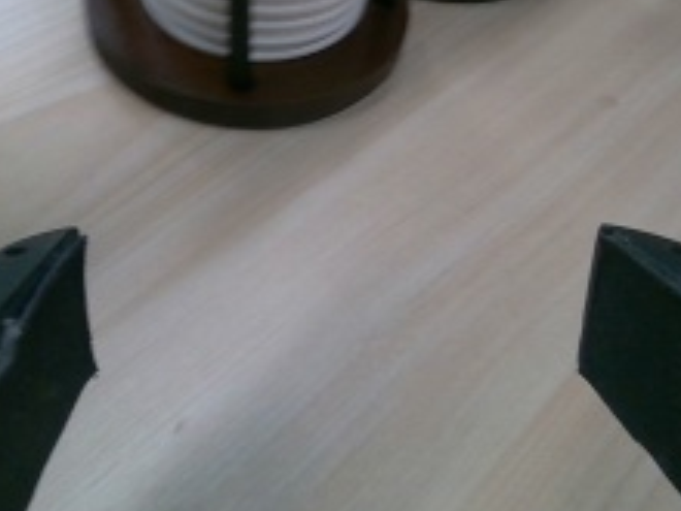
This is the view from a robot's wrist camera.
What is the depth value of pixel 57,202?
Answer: About 6.8 inches.
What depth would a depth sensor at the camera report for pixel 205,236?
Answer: About 6.9 inches.
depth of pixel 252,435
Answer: About 5.9 inches.
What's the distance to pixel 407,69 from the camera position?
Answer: About 8.8 inches.
